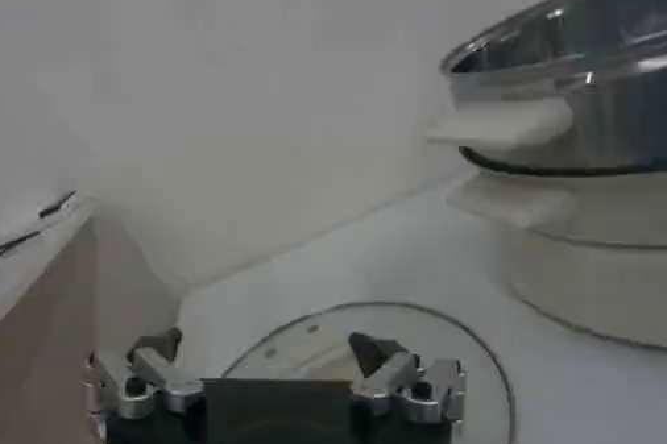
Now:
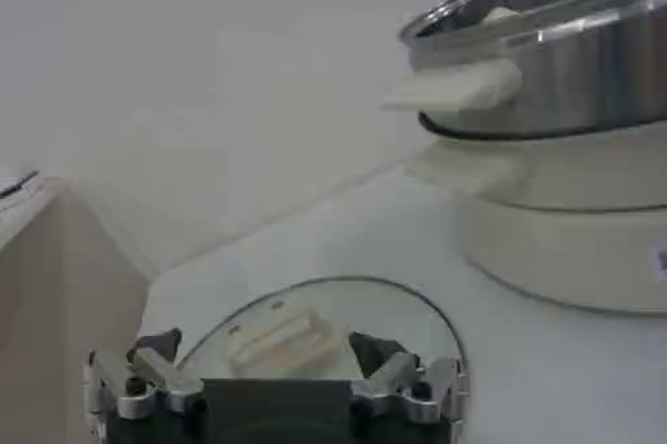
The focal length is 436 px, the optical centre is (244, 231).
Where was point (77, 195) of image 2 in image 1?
[112, 215]
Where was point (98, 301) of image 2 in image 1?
[129, 318]
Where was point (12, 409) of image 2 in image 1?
[42, 422]
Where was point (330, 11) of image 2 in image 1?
[363, 36]
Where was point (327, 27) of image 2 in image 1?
[360, 52]
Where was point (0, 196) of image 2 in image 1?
[40, 216]
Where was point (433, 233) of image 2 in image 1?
[469, 260]
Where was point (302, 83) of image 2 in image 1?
[335, 107]
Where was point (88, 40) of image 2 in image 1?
[128, 66]
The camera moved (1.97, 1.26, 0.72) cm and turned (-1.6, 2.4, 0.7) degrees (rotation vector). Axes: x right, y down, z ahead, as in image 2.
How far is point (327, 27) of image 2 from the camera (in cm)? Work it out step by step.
In image 1: (360, 52)
Lens distortion: small
Corrected for the turn = (360, 52) rotated by (1.6, -2.4, -0.7) degrees = (340, 38)
Disparity in x = 340 - 327 = 13 px
Pixels from centre = 340 - 244 = 96 px
Depth = (focal length * move right - pixels from centre * move ahead) / disparity = (436 * 1.97 - 96 * 0.72) / 13 = (858.92 - 69.12) / 13 = 789.8 / 13 = 60.8 cm
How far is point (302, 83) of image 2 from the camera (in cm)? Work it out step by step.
In image 1: (335, 107)
Lens distortion: small
Corrected for the turn = (335, 107) rotated by (1.6, -2.4, -0.7) degrees = (315, 94)
Disparity in x = 315 - 302 = 13 px
Pixels from centre = 315 - 244 = 71 px
Depth = (focal length * move right - pixels from centre * move ahead) / disparity = (436 * 1.97 - 71 * 0.72) / 13 = (858.92 - 51.12) / 13 = 807.8 / 13 = 62.1 cm
